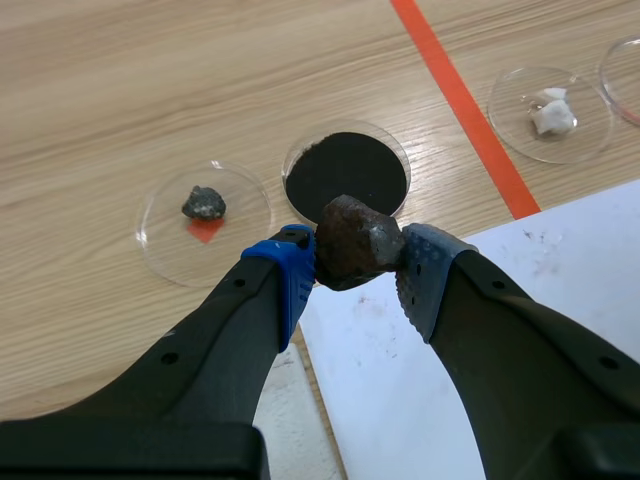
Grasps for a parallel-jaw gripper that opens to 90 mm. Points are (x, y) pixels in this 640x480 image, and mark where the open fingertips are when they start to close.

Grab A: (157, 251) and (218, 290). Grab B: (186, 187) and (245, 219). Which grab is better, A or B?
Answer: B

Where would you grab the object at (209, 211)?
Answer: [[203, 237], [212, 185]]

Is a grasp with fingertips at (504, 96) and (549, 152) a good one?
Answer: No

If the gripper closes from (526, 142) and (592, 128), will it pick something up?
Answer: No

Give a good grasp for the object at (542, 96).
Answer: [[520, 120], [574, 110]]

